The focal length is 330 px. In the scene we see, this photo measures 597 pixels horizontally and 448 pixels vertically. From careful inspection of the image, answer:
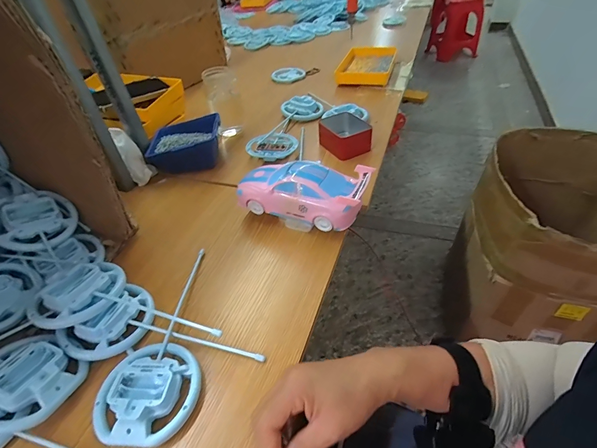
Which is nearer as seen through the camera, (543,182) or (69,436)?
(69,436)

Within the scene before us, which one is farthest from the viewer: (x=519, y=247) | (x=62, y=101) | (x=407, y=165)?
(x=407, y=165)

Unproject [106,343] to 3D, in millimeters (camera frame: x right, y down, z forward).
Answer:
(-220, 137, 376)

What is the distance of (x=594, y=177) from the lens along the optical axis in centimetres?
95.4

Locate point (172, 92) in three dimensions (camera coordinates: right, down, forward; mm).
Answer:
(-277, -288, 715)

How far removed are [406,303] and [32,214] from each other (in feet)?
3.716

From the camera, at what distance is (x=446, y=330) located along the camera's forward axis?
1.146m

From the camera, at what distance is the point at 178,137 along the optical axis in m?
0.668

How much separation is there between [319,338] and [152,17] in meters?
1.076

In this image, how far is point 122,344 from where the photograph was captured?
1.255 ft

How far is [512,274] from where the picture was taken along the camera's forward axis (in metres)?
0.790

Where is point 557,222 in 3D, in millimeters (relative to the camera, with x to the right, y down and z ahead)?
(856, -6, 1081)

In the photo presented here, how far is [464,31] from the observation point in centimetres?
157.4

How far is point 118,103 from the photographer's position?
22.32 inches

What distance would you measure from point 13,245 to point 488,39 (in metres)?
2.045

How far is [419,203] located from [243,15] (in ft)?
3.821

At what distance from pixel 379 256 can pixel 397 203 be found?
0.325m

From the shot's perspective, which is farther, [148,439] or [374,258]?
[374,258]

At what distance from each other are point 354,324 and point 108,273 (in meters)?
0.945

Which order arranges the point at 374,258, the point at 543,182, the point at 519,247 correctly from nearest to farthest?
the point at 519,247 → the point at 543,182 → the point at 374,258

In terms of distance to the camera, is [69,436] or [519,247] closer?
[69,436]

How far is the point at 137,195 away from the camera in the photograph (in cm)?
62.4

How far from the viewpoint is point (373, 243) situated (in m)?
1.415
